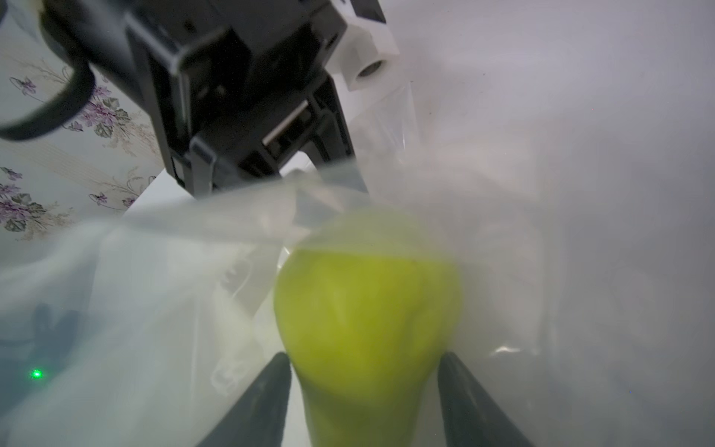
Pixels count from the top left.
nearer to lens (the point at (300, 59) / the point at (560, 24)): The point at (300, 59).
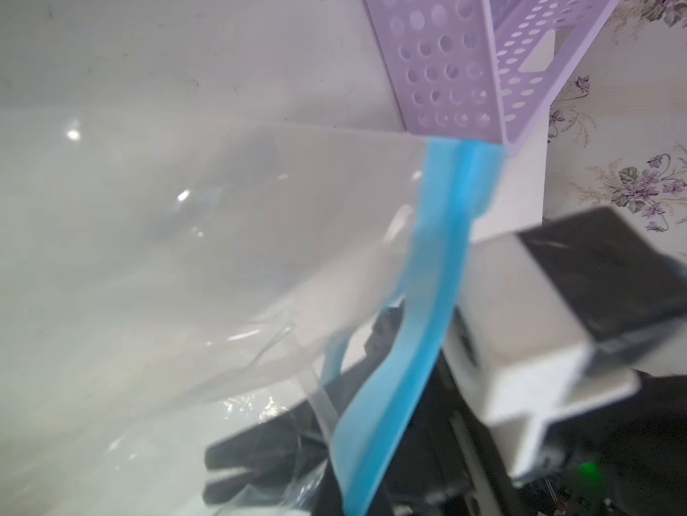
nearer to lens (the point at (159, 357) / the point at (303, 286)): The point at (159, 357).
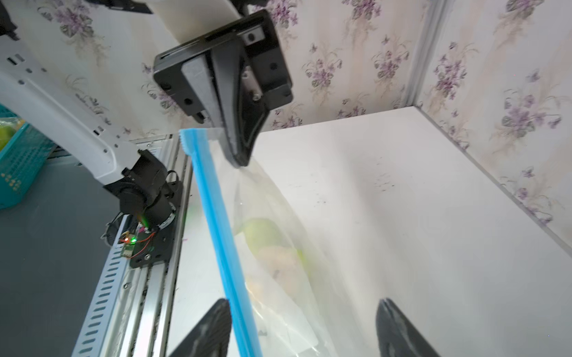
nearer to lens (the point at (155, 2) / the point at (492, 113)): The point at (155, 2).
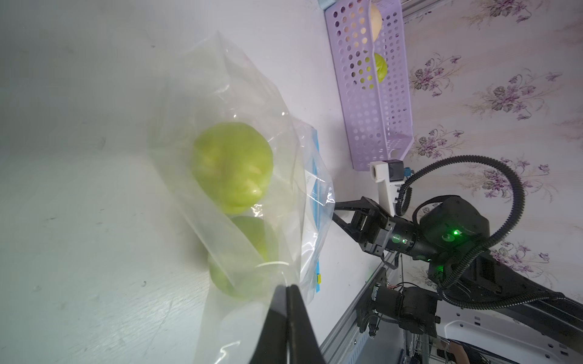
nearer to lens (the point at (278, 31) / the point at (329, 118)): The point at (278, 31).
